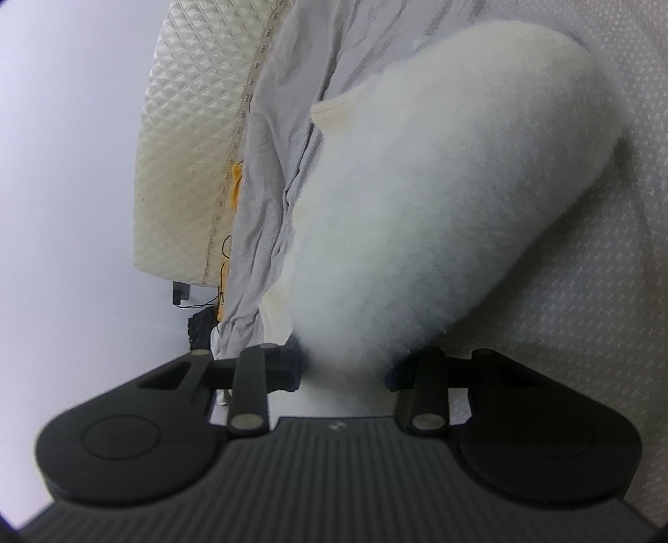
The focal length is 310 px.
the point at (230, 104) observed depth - 0.885 meters.
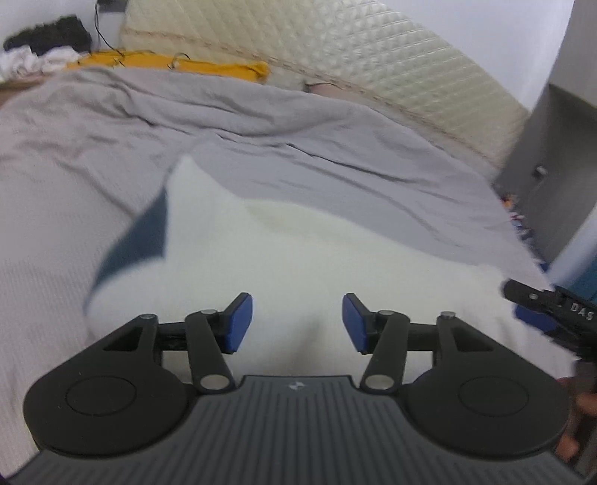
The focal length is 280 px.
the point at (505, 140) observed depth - 1.014 meters.
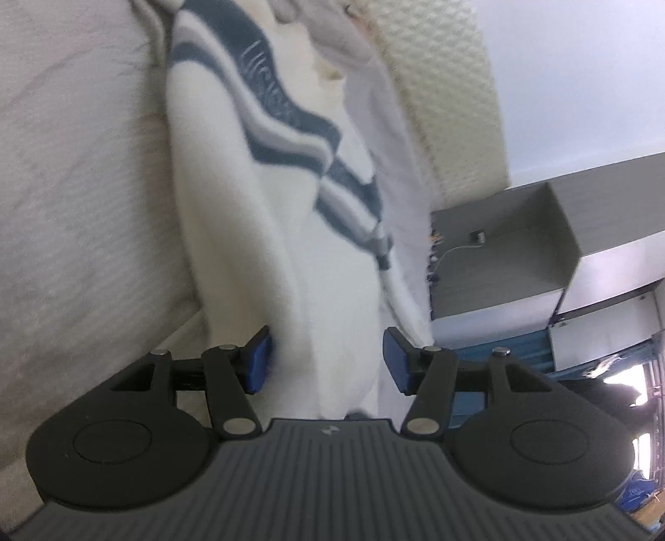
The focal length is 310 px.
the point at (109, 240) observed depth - 0.163 meters.
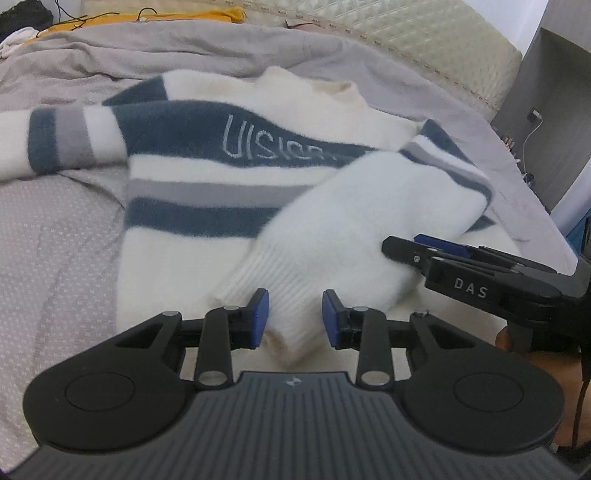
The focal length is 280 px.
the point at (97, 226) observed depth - 0.179 meters.
